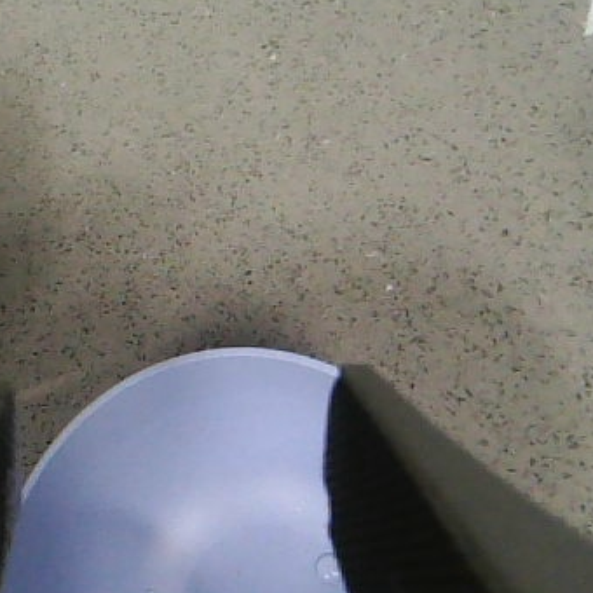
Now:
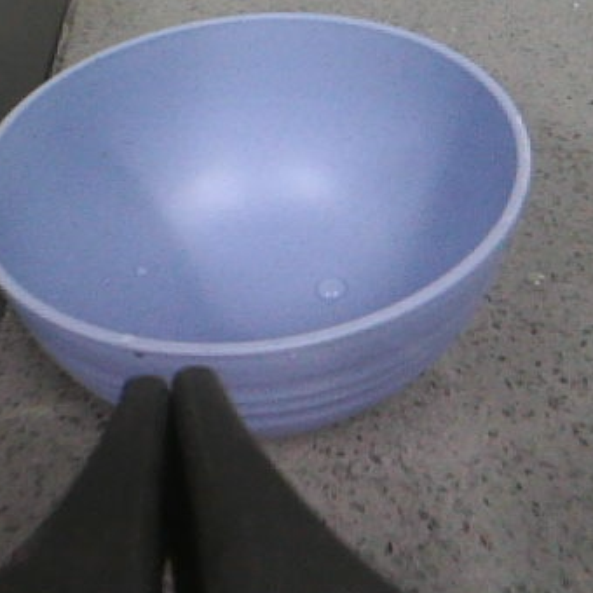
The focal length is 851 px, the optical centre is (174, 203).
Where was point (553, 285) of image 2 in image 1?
hidden
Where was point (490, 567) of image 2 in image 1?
out of view
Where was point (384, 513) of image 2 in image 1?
out of view
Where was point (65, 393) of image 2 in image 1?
out of view
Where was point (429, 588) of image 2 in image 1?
out of view
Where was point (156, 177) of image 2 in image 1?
[132, 487]
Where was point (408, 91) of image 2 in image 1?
hidden
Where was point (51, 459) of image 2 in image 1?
out of view
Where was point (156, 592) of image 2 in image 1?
on the gripper
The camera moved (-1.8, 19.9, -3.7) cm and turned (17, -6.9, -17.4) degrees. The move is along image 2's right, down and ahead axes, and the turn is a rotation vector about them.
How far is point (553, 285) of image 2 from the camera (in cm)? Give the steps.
Same point in image 1: hidden, so can't triangulate
Depth ≈ 27.8 cm
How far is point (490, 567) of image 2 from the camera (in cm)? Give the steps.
Same point in image 1: out of view, so can't triangulate
Depth ≈ 21.0 cm
